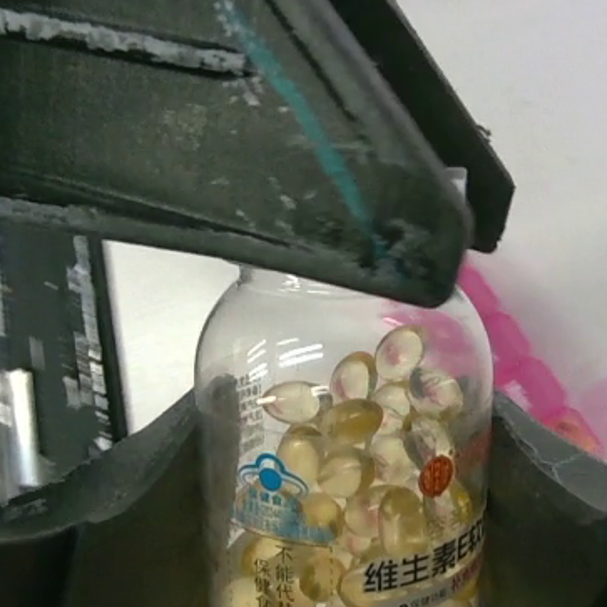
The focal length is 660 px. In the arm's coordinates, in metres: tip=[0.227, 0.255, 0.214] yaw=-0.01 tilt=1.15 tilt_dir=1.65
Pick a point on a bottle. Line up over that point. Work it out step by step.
Bottle: pixel (346, 445)
Where the gripper would land: (348, 386)
Gap right in the picture ≈ 0.011 m
Gap up in the picture ≈ -0.017 m
Picture right, in the arm's axes = (cos(yaw), sin(yaw)) = (cos(-0.01), sin(-0.01)) = (1.000, -0.010)
Picture up, in the arm's axes = (-sin(yaw), cos(yaw)) = (0.010, 1.000)
Move = gap right × picture right + gap up × picture up = 0.011 × (1.000, -0.010) + (-0.017) × (0.010, 1.000) = (0.011, -0.017) m
New position = tip + move = (0.227, 0.255) + (0.011, -0.017) = (0.238, 0.238) m
Distance to move = √(0.011² + (-0.017)²) = 0.02025 m
Lined up before moving (within 0.02 m)? 0.02025 ≥ 0.02, so no
